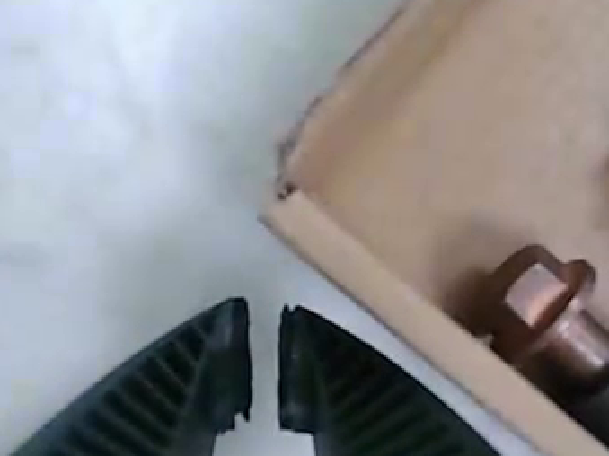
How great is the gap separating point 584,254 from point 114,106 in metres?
0.086

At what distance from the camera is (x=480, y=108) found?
14.3 centimetres

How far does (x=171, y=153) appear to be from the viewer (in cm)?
13.8

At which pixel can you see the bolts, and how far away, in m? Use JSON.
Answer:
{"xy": [541, 304], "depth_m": 0.128}

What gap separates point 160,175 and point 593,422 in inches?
3.24

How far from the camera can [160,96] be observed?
139 millimetres

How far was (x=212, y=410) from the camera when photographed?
116 mm

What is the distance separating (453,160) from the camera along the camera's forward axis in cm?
14.2

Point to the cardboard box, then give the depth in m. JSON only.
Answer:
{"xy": [514, 54], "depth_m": 0.144}

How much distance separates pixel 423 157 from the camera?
5.57 inches

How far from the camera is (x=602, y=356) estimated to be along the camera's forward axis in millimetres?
130

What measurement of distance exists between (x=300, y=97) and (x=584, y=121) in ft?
0.167

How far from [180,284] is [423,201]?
0.044 metres

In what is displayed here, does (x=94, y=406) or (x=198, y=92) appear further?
(x=198, y=92)

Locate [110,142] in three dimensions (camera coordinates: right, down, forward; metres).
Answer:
(-0.033, -0.014, 0.138)

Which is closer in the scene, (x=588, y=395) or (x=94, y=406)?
(x=94, y=406)

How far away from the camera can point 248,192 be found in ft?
0.451

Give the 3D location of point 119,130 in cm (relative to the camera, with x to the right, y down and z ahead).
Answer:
(-3.1, -1.7, 13.8)
